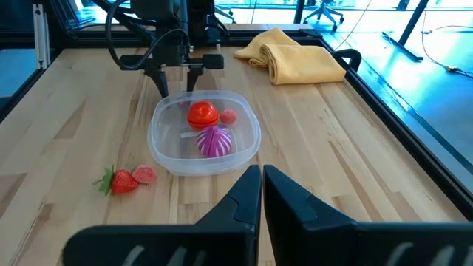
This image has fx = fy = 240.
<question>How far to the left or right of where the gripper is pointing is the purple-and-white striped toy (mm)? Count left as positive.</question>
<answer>+53</answer>
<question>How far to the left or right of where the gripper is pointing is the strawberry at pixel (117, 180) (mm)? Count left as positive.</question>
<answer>+183</answer>
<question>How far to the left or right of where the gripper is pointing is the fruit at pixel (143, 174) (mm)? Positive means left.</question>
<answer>+154</answer>
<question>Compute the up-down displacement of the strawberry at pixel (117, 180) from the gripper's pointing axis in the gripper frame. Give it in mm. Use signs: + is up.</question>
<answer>-121</answer>
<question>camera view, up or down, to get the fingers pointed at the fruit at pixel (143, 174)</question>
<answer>down</answer>
